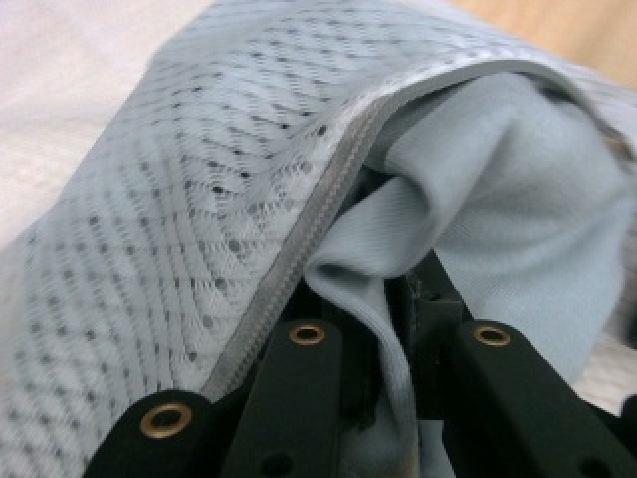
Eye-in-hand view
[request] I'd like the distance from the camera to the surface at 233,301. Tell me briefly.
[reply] The depth of the surface at 233,301 is 8.4 centimeters.
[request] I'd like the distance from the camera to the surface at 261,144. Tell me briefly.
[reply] The depth of the surface at 261,144 is 9.1 centimeters.
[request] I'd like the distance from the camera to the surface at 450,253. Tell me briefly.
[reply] The depth of the surface at 450,253 is 10.1 centimeters.
